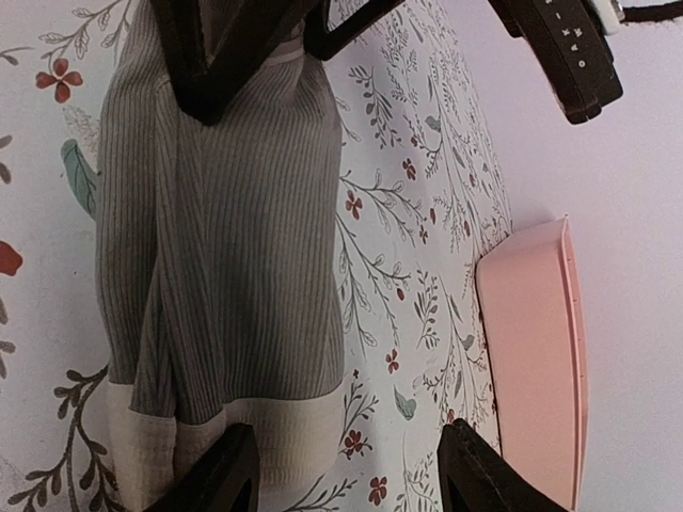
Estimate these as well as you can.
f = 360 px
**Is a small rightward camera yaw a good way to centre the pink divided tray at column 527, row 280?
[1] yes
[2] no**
1

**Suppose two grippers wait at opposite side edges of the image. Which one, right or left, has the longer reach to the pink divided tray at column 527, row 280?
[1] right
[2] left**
2

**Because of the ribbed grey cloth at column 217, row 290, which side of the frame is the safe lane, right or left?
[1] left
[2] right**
2

